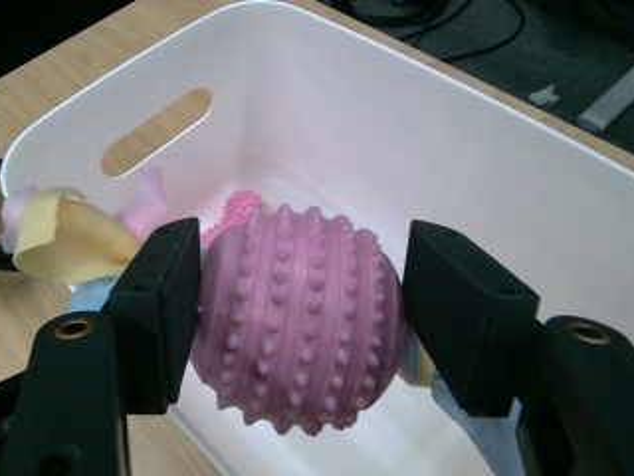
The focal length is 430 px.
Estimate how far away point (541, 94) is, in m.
1.222
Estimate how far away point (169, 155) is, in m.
0.278
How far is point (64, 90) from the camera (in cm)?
43.7
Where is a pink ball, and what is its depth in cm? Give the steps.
Position in the image: (302, 326)
Opposite edges: (200, 306), (402, 335)
Size in pixels = sqrt((402 - 200)**2 + (335 - 306)**2) = 204 px
True size ~ 4.8 cm
Depth = focal length * true size / size in pixels = 430 * 4.8 / 204 = 10.1 cm
